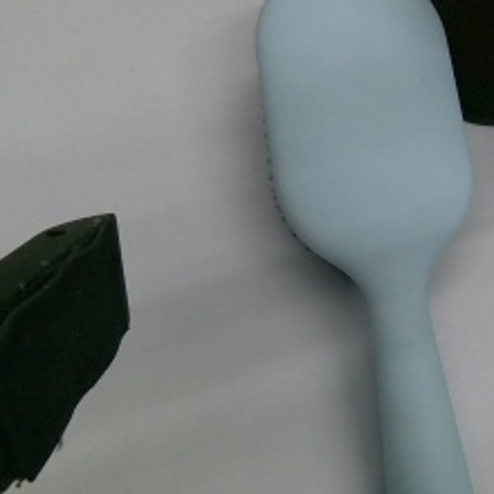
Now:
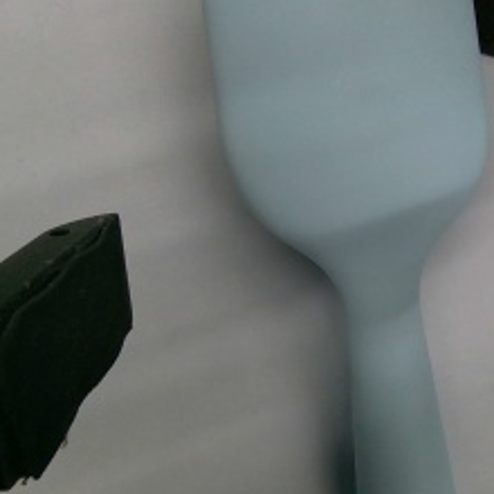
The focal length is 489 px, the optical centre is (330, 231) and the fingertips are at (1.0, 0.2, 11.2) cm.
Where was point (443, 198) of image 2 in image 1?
[442, 215]
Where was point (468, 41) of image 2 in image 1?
[452, 100]
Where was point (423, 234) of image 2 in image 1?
[428, 244]
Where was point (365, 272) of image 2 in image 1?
[384, 277]
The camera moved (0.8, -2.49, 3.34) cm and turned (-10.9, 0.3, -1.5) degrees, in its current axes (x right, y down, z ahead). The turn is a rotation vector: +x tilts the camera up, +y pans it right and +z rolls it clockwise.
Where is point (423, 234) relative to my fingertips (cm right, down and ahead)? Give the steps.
Same point in image 1: (428, 244)
Lens distortion: small
Without the rotation = (428, 244) rotated by (10.9, -0.3, 1.5) degrees = (427, 153)
Parallax in y = 153 - 234 = -81 px
Pixels from centre = 153 - 231 = -78 px
Depth = (focal length × move down - pixels from centre × move ahead) / parallax = (489 × (-2.49) - (-78) × 3.34) / (-81) = (-1217.61 - (-260.52)) / (-81) = -957.09 / (-81) = 11.8 cm
Right of the camera = (x - centre x) × depth / focal length = (423 - 330) × 11.8 / 489 = 2.2 cm
Down from the camera = (y - centre y) × depth / focal length = (234 - 231) × 11.8 / 489 = 0.1 cm
From the fingertips = (right, down, depth) - fingertips = (2.2, 0.1, 11.8) - (1.0, 0.2, 11.2) = (1.2, -0.1, 0.6) cm
Between the fingers? maybe
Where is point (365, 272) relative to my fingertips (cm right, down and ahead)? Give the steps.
Same point in image 1: (384, 277)
Lens distortion: small
Without the rotation = (384, 277) rotated by (10.9, -0.3, 1.5) degrees = (381, 185)
Parallax in y = 185 - 272 = -87 px
Pixels from centre = 185 - 231 = -46 px
Depth = (focal length × move down - pixels from centre × move ahead) / parallax = (489 × (-2.49) - (-46) × 3.34) / (-87) = (-1217.61 - (-153.64)) / (-87) = -1063.97 / (-87) = 12.2 cm
Right of the camera = (x - centre x) × depth / focal length = (365 - 330) × 12.2 / 489 = 0.9 cm
Down from the camera = (y - centre y) × depth / focal length = (272 - 231) × 12.2 / 489 = 1.0 cm
From the fingertips = (right, down, depth) - fingertips = (0.9, 1.0, 12.2) - (1.0, 0.2, 11.2) = (-0.1, 0.8, 1.0) cm
Between the fingers? maybe
